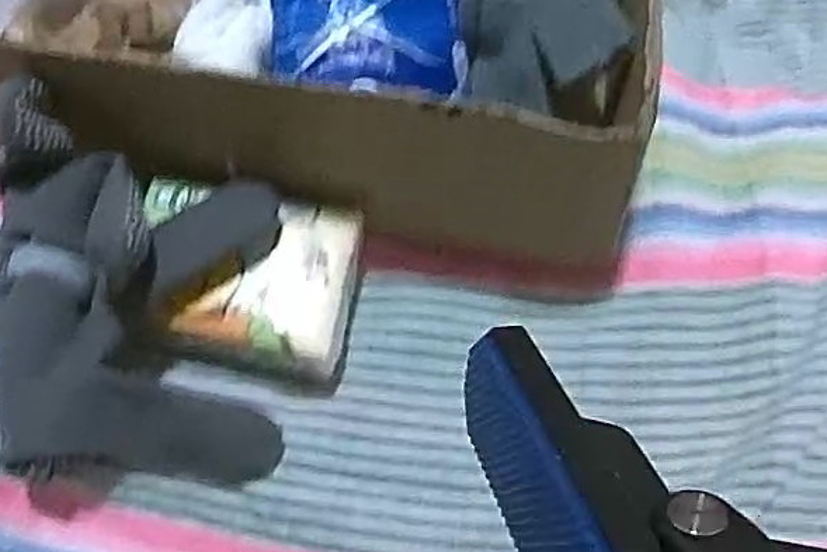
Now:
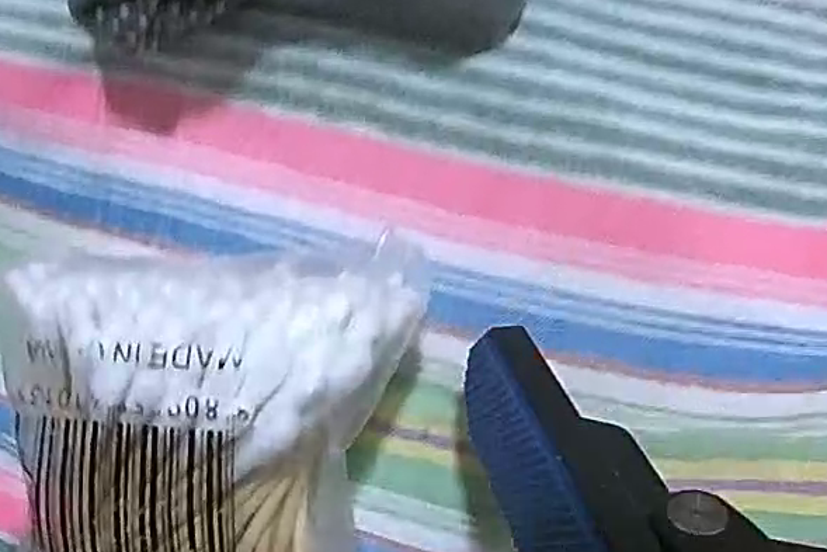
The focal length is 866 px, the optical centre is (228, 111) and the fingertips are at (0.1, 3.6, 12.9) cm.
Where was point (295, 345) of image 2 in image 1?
out of view
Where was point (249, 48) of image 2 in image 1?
[113, 475]
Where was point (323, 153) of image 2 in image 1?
[163, 537]
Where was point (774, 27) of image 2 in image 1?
[463, 448]
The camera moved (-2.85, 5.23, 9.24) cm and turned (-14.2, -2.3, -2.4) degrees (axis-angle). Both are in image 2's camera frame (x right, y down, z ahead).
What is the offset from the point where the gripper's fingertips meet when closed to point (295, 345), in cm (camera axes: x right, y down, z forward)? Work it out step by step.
Match in image 1: out of view, so can't triangulate
Estimated depth ~ 11.2 cm
Right of the camera = (x - centre x) * depth / focal length = (295 - 228) * 11.2 / 866 = 0.9 cm
Down from the camera = (y - centre y) * depth / focal length = (345 - 111) * 11.2 / 866 = 3.0 cm
Offset = (right, down, depth) - fingertips = (0.9, 3.0, 11.2) - (0.1, 3.6, 12.9) = (0.8, -0.6, -1.7) cm
Between the fingers? yes
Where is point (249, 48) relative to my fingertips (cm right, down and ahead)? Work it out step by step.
Match in image 1: (113, 475)
Lens distortion: too large to triangulate
Estimated depth ~ 15.2 cm
Right of the camera = (x - centre x) * depth / focal length = (249 - 228) * 15.2 / 866 = 0.4 cm
Down from the camera = (y - centre y) * depth / focal length = (48 - 111) * 15.2 / 866 = -1.1 cm
Offset = (right, down, depth) - fingertips = (0.4, -1.1, 15.2) - (0.1, 3.6, 12.9) = (0.3, -4.7, 2.3) cm
Between the fingers? no
